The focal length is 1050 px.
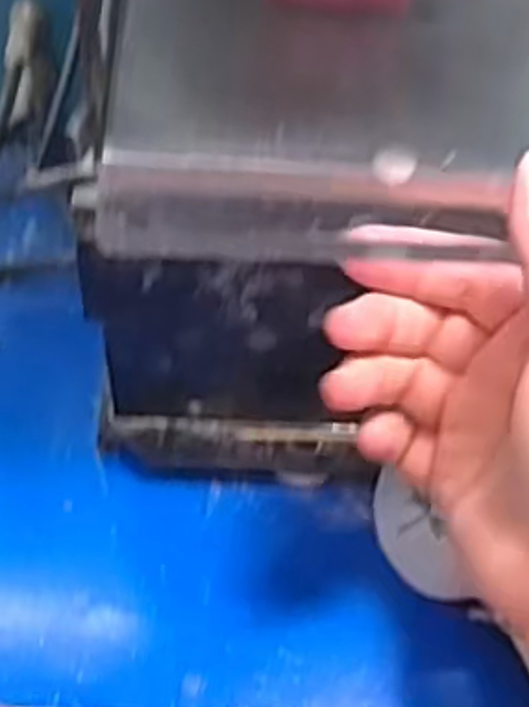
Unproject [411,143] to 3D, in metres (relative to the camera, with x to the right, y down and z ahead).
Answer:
(0.040, -0.056, 0.300)

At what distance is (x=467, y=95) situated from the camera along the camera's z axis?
315 millimetres

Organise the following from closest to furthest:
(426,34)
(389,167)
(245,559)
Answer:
(389,167)
(426,34)
(245,559)

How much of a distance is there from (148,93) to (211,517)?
16.1 centimetres

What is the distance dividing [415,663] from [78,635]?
12.0cm

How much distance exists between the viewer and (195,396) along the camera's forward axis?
398 mm

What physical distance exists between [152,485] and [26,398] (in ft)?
0.22

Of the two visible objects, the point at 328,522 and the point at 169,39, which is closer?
the point at 169,39

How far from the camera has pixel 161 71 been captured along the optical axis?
31.4 centimetres

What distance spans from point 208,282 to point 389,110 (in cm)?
7.7

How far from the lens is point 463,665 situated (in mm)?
359

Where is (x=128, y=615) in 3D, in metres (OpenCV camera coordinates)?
(-0.049, 0.094, 0.370)

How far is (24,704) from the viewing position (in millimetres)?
346

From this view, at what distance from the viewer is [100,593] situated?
14.80 inches

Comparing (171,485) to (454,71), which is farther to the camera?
(171,485)

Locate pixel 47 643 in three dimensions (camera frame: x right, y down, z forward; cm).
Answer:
(-7.7, 10.2, 36.3)

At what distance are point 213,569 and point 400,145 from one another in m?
0.17

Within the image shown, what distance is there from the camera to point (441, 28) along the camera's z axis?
1.099 ft

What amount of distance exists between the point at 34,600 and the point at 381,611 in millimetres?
126

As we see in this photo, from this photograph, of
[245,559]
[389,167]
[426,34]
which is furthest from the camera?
[245,559]

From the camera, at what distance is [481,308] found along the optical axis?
302mm

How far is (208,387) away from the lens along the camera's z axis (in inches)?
15.48

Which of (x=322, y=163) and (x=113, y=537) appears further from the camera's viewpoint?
(x=113, y=537)
